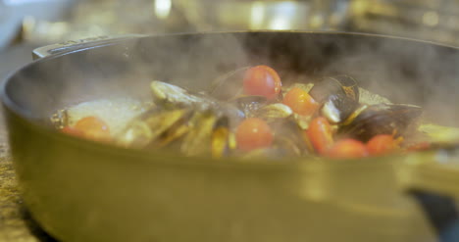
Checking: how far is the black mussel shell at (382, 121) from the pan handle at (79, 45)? Around 21.3 cm.
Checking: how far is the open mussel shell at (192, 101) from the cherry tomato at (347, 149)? Around 11.9 cm.
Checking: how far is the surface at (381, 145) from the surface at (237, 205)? Around 14.2 cm.
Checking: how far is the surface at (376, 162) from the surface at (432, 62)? Around 21.6 cm.
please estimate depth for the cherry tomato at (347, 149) The camera is 36.9 cm from the cherry tomato at (347, 149).
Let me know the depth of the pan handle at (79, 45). It's roughly 45.9 cm from the lens.
